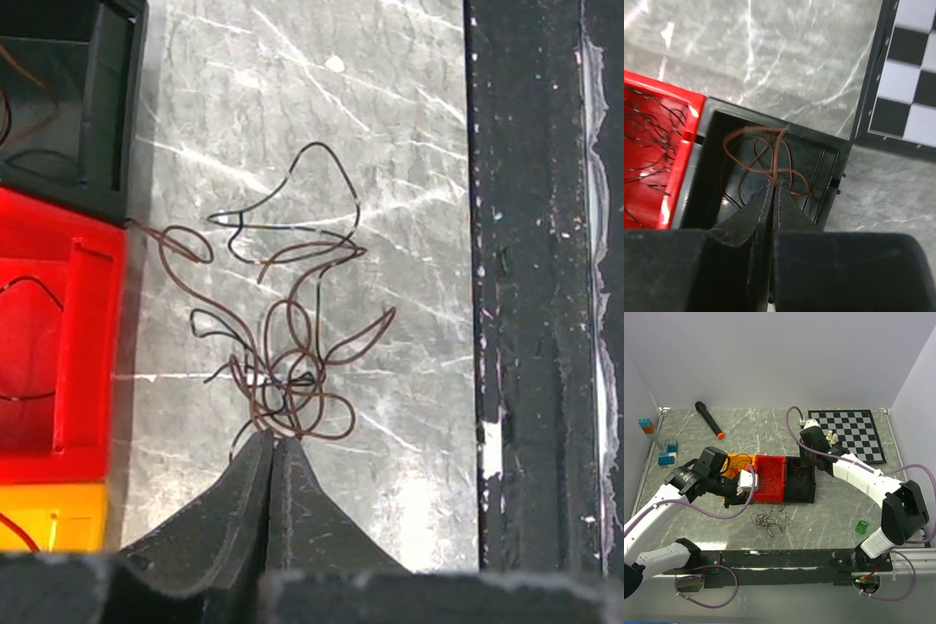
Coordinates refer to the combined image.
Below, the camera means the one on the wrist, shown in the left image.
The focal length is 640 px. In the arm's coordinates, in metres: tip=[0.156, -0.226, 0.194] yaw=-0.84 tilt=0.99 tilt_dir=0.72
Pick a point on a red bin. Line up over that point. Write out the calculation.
Red bin: at (96, 354)
Going straight down, the gripper lands at: (285, 445)
Error right in the image ≈ -0.089 m
Error up in the image ≈ 0.041 m
Image right, in the arm's axes = (cos(yaw), sin(yaw)) = (cos(-0.84), sin(-0.84)) = (0.667, -0.745)
Image up, in the arm's axes = (-sin(yaw), cos(yaw)) = (0.745, 0.667)
Move = error right × image right + error up × image up = -0.089 × (0.667, -0.745) + 0.041 × (0.745, 0.667) = (-0.029, 0.094) m
Target = tip + move = (0.156, -0.226) + (-0.029, 0.094) = (0.127, -0.132) m
Length of the move = √((-0.029)² + 0.094²) = 0.098 m
Already lined up (within 0.02 m)? 0.098 ≥ 0.02, so no
